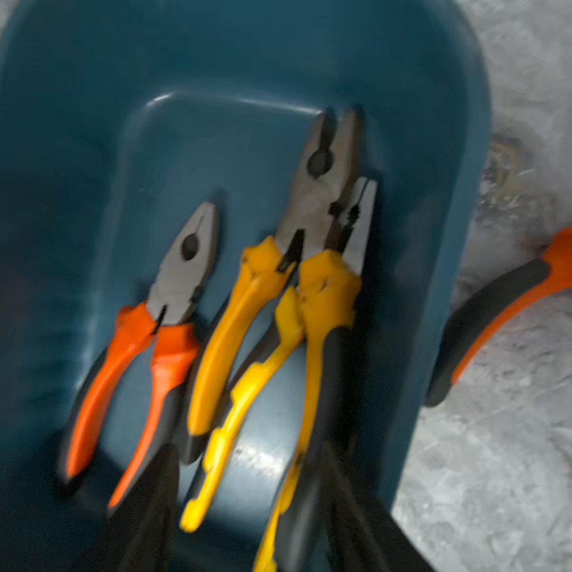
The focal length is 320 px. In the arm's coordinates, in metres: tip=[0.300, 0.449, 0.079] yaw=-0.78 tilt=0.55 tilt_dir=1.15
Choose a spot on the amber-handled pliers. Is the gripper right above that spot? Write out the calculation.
Amber-handled pliers: at (157, 318)
Spot straight below the gripper: (282, 397)
Offset right in the image ≈ -0.061 m
Offset up in the image ≈ 0.036 m
Image right, in the arm's axes = (cos(yaw), sin(yaw)) = (cos(-0.78), sin(-0.78)) = (0.711, -0.703)
Image up, in the arm's axes = (-sin(yaw), cos(yaw)) = (0.703, 0.711)
Move = offset right × image right + offset up × image up = -0.061 × (0.711, -0.703) + 0.036 × (0.703, 0.711) = (-0.018, 0.068) m
New position = tip + move = (0.300, 0.449) + (-0.018, 0.068) = (0.282, 0.517) m
Length of the move = √((-0.018)² + 0.068²) = 0.070 m
Lined up (within 0.02 m)? 0.070 ≥ 0.02, so no
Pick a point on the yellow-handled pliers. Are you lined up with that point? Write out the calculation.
Yellow-handled pliers: at (312, 314)
Spot straight below the gripper: (282, 397)
Offset right in the image ≈ 0.016 m
Offset up in the image ≈ 0.040 m
Image right, in the arm's axes = (cos(yaw), sin(yaw)) = (cos(-0.78), sin(-0.78)) = (0.711, -0.703)
Image up, in the arm's axes = (-sin(yaw), cos(yaw)) = (0.703, 0.711)
Move = offset right × image right + offset up × image up = 0.016 × (0.711, -0.703) + 0.040 × (0.703, 0.711) = (0.039, 0.017) m
New position = tip + move = (0.300, 0.449) + (0.039, 0.017) = (0.339, 0.466) m
Length of the move = √(0.039² + 0.017²) = 0.043 m
Lined up (within 0.02 m)? 0.043 ≥ 0.02, so no
